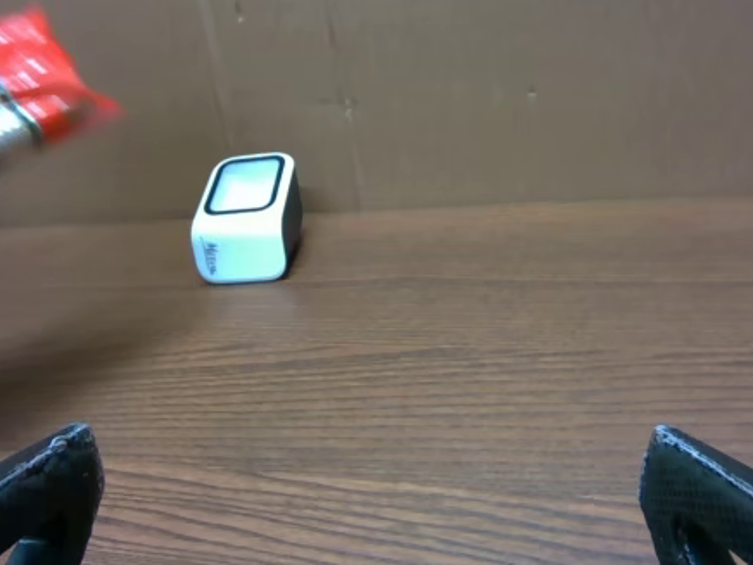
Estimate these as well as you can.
From the jaws, how far left or right is the long packet, in cm? Format: JSON Count left as positive.
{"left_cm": 22.5}
Determine the axial distance between the fingertips and the long packet. Report lengths in cm. Format: JSON
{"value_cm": 27.4}
vertical offset of the long packet from the tool axis in the tool frame, in cm? Format: JSON Count down as positive.
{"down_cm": -1.6}
